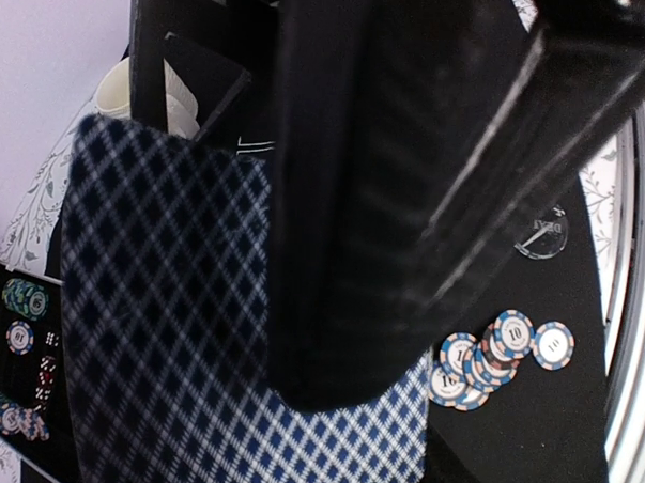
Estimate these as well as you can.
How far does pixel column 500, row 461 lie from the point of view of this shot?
22.6 centimetres
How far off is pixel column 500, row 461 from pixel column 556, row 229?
20.3 centimetres
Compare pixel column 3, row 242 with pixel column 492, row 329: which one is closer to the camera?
pixel column 492, row 329
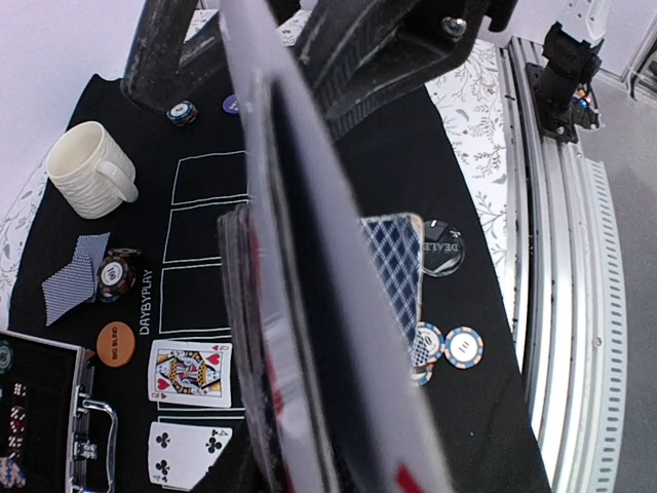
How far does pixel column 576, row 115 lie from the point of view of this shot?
44.6 centimetres
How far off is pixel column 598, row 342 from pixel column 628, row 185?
27.5 centimetres
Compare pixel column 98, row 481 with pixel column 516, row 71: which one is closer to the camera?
pixel column 98, row 481
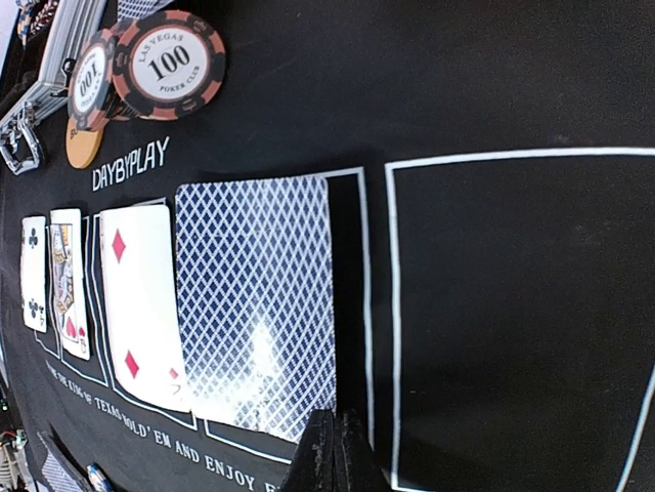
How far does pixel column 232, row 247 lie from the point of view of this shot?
10.3 centimetres
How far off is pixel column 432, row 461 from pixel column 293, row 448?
4.6 centimetres
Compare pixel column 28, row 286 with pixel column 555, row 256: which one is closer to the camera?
pixel column 555, row 256
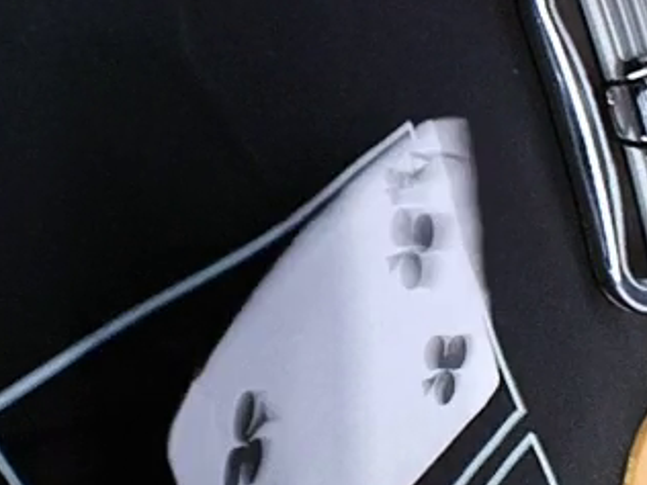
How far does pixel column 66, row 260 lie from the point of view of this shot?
8.6 centimetres
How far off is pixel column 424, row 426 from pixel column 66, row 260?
6.9 centimetres
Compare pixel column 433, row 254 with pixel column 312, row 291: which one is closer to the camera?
pixel column 312, row 291
